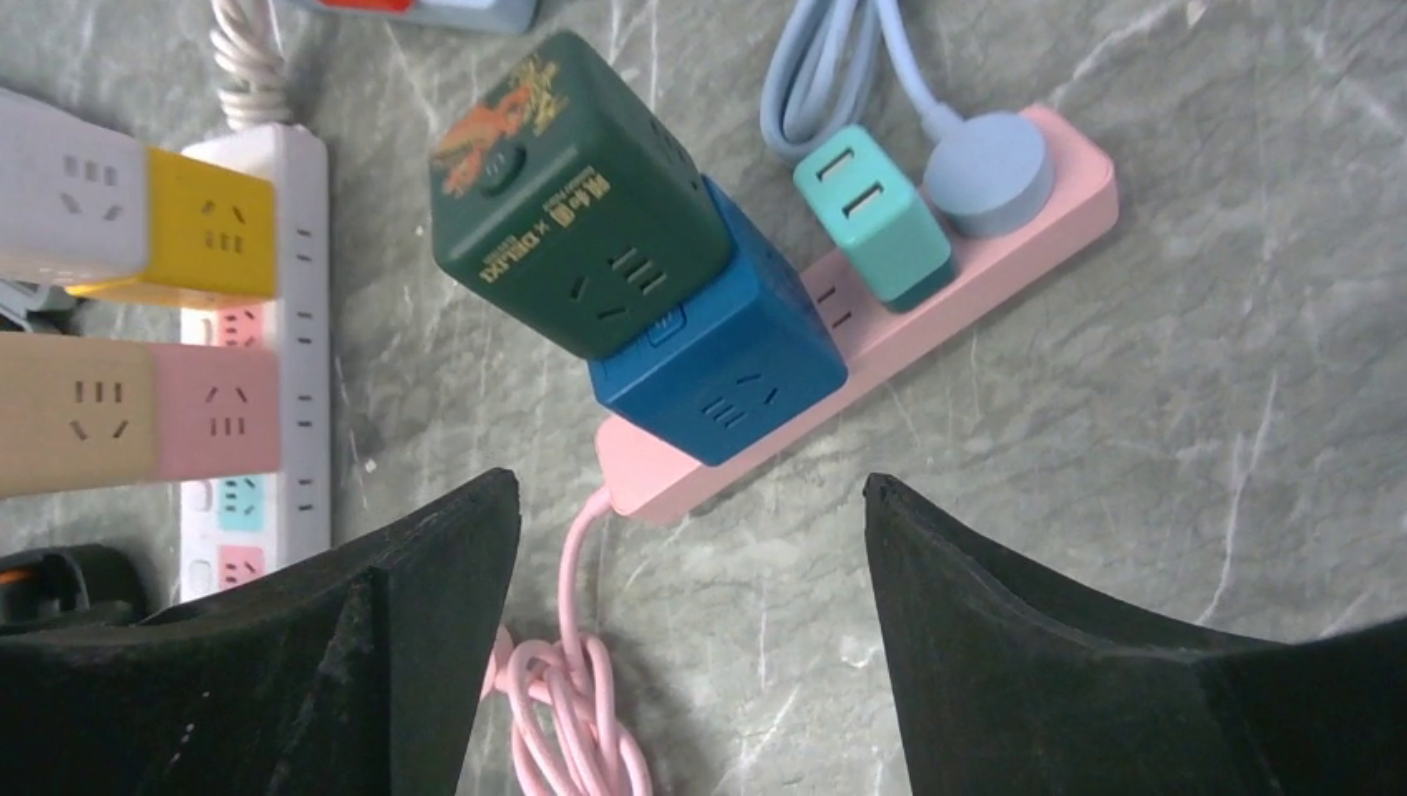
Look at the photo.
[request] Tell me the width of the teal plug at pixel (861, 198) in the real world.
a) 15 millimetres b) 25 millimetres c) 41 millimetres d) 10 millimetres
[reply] b)
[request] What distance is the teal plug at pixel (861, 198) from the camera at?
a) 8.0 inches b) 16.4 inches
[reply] a)
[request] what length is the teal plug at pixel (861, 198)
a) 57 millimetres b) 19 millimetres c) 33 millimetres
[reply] a)
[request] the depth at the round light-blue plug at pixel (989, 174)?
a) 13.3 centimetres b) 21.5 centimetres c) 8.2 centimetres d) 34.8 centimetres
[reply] b)
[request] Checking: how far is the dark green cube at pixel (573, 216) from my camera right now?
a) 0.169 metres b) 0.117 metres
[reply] a)
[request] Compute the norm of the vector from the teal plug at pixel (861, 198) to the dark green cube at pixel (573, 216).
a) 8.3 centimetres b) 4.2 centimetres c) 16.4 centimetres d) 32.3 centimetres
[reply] a)
